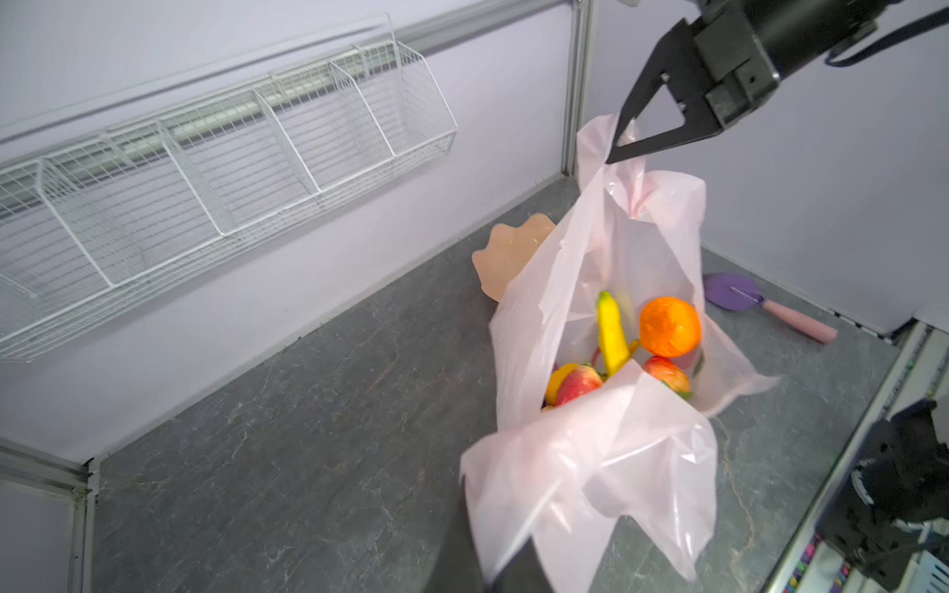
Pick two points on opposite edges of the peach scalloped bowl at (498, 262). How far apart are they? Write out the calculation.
True span ≈ 17.8 cm
Edges: (481, 283), (532, 215)
Apparent span = √((532 − 481)² + (283 − 215)²) = 85 px
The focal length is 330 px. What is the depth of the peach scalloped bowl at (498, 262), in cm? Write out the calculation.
Distance from the camera = focal length × true span / apparent span = 330 × 17.8 / 85 = 69.1 cm
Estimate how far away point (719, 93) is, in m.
0.187
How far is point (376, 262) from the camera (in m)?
0.735
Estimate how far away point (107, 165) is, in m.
0.403
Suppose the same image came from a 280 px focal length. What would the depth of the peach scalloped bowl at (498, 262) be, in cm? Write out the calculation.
Distance from the camera = focal length × true span / apparent span = 280 × 17.8 / 85 = 58.6 cm
